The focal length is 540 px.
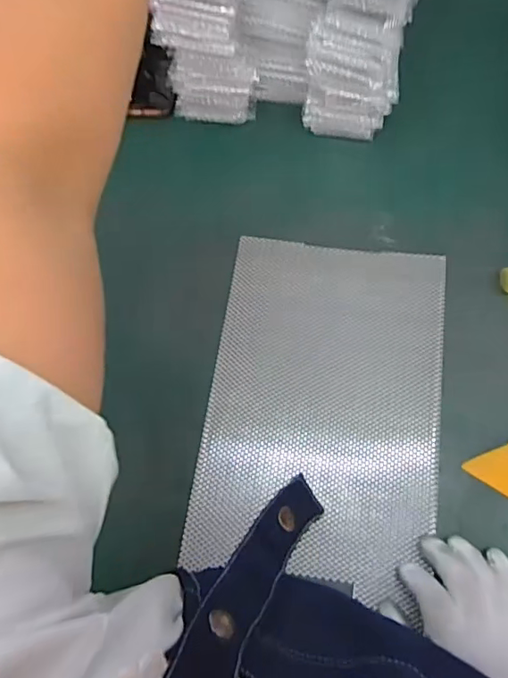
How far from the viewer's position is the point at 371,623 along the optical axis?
0.320 meters

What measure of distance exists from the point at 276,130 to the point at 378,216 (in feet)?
0.478

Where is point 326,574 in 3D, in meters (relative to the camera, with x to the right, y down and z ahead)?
(0.058, 0.184, 0.430)

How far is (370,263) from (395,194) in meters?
0.093

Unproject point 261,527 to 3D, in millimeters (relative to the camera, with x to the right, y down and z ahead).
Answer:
(5, 104, 306)

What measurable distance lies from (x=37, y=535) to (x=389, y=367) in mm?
362

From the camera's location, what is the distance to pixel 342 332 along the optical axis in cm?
50.4

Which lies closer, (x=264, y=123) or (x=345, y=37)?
(x=345, y=37)

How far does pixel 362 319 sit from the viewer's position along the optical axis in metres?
0.504

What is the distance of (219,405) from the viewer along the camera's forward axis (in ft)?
1.568

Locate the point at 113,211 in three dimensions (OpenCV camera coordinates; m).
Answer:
(-0.134, -0.124, 0.527)

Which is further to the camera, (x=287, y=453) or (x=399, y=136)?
(x=399, y=136)

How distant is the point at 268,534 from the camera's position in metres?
0.308

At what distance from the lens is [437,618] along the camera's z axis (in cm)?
37.4

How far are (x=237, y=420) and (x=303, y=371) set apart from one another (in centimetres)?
7.5

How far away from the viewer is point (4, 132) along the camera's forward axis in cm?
23.2

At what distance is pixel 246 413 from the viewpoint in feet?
1.577

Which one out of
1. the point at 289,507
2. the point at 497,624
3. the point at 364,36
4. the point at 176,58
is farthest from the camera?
the point at 176,58

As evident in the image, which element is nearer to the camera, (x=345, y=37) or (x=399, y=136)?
(x=345, y=37)

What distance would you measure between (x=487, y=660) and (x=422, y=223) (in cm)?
37.4

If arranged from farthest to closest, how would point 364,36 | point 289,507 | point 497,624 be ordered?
point 364,36, point 497,624, point 289,507

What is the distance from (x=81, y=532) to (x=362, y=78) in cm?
42.5

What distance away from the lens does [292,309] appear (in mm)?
512
